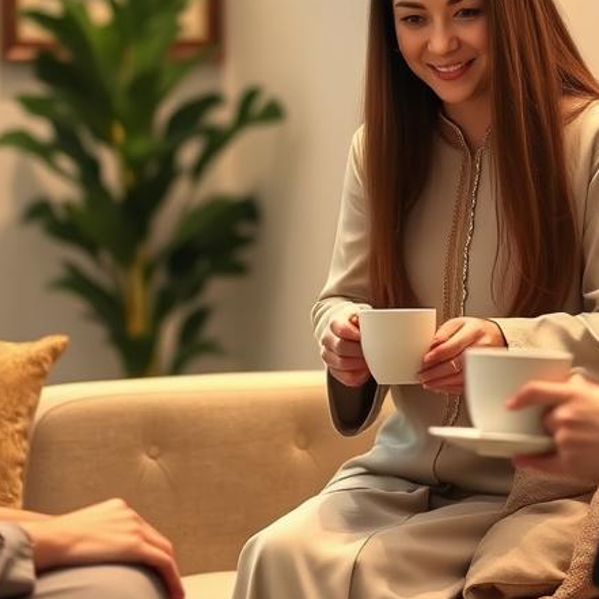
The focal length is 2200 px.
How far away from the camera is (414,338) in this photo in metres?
2.74

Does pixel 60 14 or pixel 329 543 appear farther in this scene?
pixel 60 14

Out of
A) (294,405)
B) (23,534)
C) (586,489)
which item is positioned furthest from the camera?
(294,405)

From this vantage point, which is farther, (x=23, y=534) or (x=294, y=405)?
(x=294, y=405)

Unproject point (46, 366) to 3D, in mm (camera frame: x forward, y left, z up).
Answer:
(3696, 424, -112)

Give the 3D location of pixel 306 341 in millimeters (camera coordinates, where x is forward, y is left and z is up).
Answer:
(5817, -18, -112)

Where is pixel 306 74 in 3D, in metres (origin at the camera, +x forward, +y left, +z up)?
(5.72, -0.02, 0.59)

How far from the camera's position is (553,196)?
3.10 m

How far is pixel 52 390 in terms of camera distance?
3765mm

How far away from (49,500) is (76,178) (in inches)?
95.6

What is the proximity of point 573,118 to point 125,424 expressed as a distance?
39.7 inches

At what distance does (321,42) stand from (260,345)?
3.39 ft

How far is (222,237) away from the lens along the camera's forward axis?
606cm

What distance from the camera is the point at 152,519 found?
3733 mm

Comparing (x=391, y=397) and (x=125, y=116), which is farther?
(x=125, y=116)

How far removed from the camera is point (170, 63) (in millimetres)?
6150

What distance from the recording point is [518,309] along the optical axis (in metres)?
3.14

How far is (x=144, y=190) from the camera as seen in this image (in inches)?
235

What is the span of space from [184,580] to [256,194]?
2.65 metres

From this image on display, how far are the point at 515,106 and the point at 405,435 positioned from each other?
0.50 m

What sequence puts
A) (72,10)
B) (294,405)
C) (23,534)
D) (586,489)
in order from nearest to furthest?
(23,534), (586,489), (294,405), (72,10)

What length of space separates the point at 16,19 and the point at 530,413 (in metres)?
4.22

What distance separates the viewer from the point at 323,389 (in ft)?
12.4
